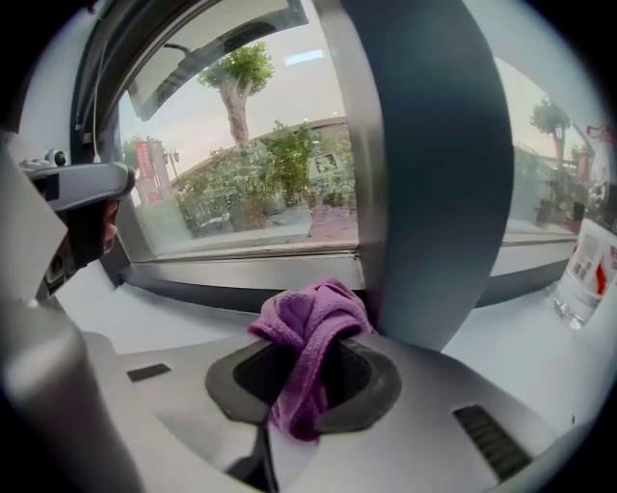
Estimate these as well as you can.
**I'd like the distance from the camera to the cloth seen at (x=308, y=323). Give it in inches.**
It's about 3.6 inches away.

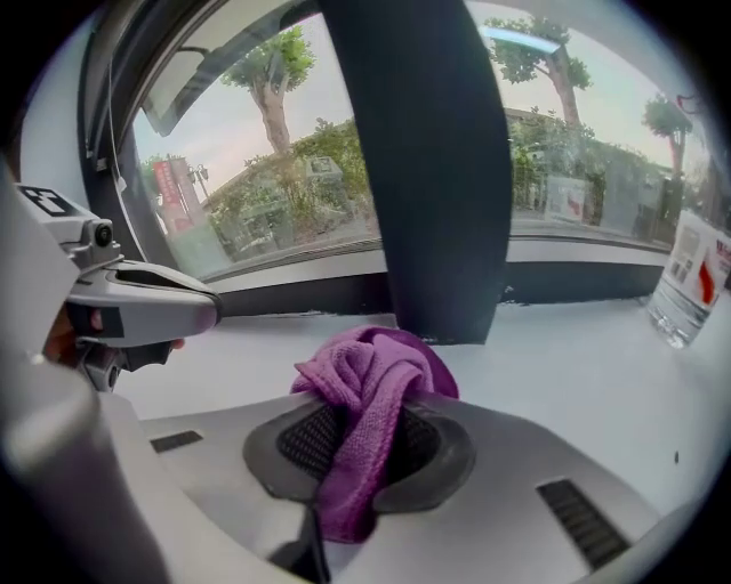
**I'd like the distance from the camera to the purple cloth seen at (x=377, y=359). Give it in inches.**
It's about 3.7 inches away.

